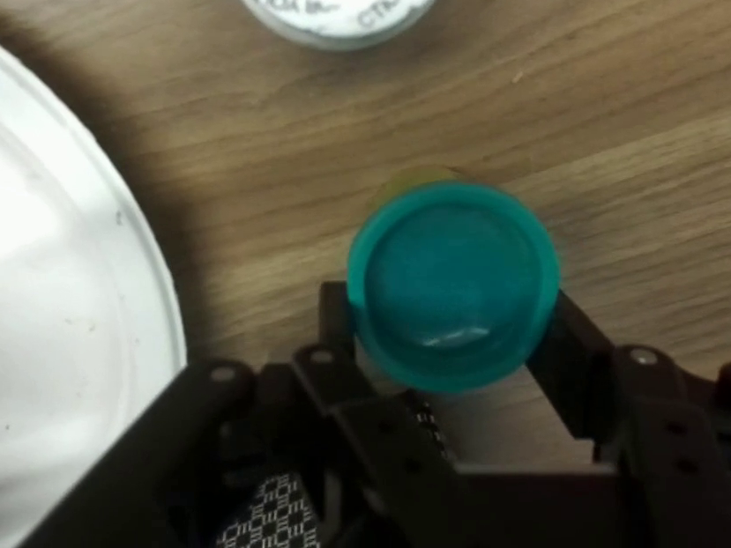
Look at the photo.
Find the true width of the teal lid. Report lengths in centimetres. Just the number. -> 5.0
Tell me the distance from the viewpoint to the teal lid. Report lengths in centimetres. Just the number. -> 16.3
